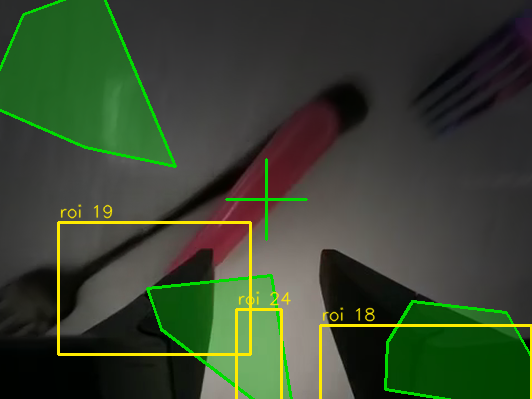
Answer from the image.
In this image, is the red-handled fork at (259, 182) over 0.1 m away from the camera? yes
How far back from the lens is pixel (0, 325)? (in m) 0.169 m
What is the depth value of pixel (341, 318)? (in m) 0.091 m
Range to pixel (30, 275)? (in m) 0.170 m
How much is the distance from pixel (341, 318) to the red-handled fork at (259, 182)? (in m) 0.094 m
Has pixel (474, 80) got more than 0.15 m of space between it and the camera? yes
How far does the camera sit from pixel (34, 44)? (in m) 0.155 m
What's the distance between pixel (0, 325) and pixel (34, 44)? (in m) 0.139 m
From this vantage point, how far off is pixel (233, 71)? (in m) 0.174 m
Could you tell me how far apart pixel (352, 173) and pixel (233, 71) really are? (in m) 0.080 m
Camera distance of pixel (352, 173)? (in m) 0.193 m
